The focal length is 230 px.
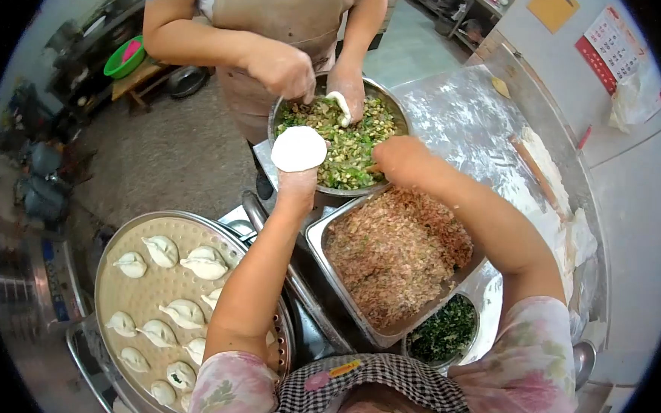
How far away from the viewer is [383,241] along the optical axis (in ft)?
1.43

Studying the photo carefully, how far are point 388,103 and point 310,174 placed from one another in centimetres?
29.1

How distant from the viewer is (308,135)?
31.3cm

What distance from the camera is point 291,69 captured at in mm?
297

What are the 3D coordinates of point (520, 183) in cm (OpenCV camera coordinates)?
(60.8, -7.5, 55.9)

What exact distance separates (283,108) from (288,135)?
0.502 feet

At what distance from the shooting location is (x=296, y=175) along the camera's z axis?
0.985 feet

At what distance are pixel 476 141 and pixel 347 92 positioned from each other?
0.44 meters

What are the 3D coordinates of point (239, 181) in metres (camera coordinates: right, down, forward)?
(-0.441, -0.122, 1.066)

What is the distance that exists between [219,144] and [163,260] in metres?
0.78

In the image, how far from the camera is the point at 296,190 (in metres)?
0.30

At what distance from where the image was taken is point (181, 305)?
1.084 ft

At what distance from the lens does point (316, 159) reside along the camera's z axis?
30.5cm

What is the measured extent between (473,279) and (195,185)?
114.6cm

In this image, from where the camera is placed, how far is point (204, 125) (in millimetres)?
930

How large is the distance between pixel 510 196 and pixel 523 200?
0.254ft

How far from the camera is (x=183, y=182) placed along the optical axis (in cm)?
92.9

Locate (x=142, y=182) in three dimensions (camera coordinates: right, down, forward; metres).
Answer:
(-0.934, -0.124, 0.874)
